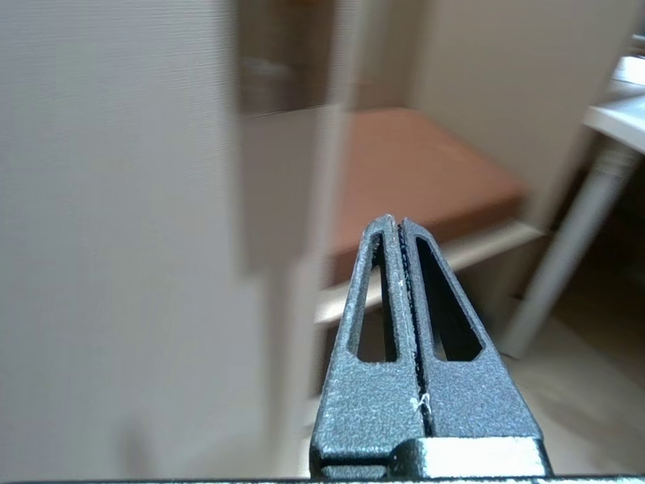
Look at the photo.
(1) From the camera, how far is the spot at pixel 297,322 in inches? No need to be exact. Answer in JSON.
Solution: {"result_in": 20}
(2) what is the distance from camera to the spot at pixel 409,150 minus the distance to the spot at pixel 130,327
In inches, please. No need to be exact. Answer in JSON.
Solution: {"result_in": 24}
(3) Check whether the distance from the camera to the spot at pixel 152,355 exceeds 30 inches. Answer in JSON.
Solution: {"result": false}
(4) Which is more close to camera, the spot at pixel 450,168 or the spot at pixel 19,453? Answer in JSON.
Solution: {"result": "spot at pixel 19,453"}
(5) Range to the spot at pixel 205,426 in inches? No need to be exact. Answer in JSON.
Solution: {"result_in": 20}
